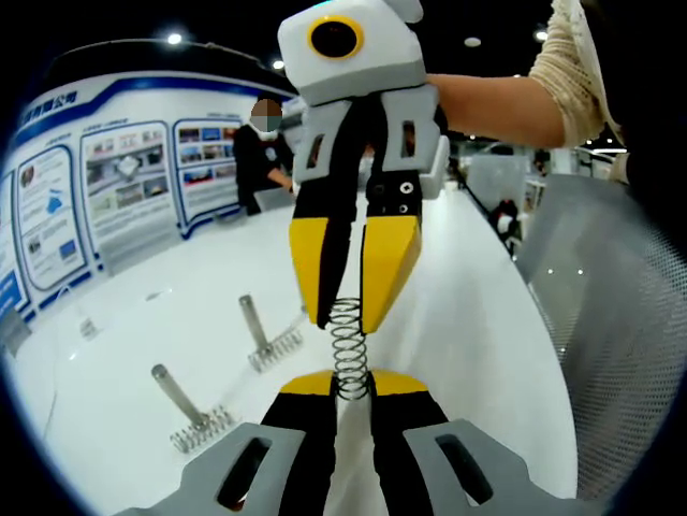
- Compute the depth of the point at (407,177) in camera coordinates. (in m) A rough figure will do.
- About 0.09 m.
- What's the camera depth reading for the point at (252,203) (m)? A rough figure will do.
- About 1.39 m.
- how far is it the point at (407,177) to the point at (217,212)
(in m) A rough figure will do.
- About 2.57 m.
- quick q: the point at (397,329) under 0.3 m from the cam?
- Yes.
